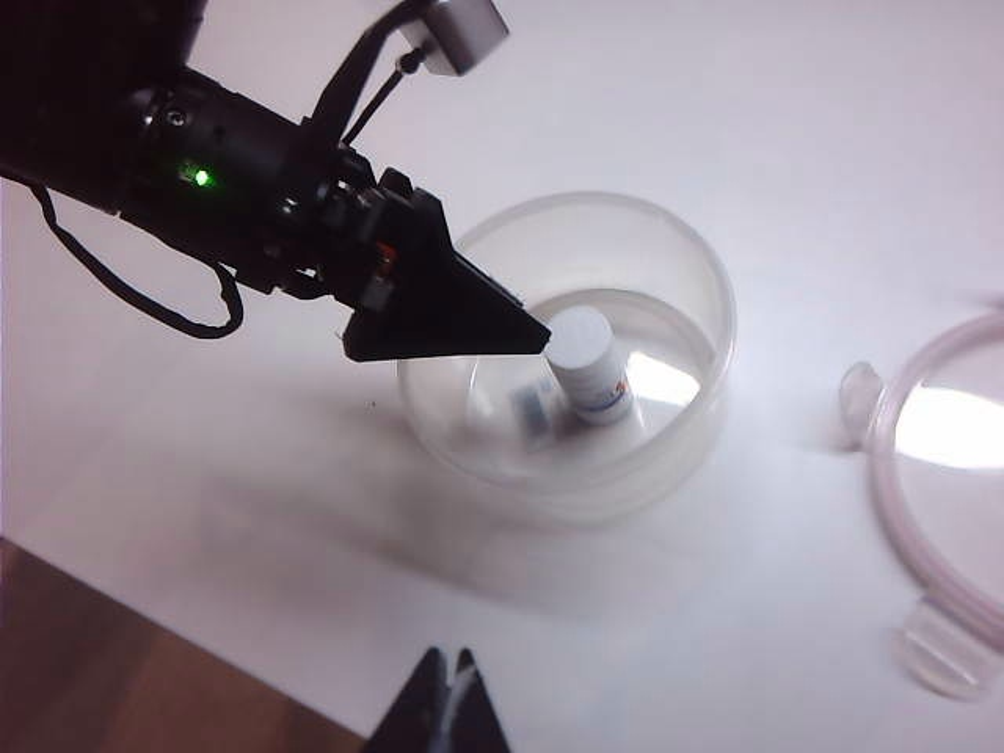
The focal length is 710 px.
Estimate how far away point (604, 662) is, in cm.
31.4
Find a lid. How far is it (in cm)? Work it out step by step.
Position in the image: (929, 427)
Edges: (922, 350), (922, 680)
Size in pixels = 680 - 350 = 330 px
Actual size ≈ 14.3 cm
Distance = focal length · actual size / size in pixels = 710 · 14.3 / 330 = 30.8 cm
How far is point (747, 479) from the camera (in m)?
0.334
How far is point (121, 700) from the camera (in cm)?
114.8
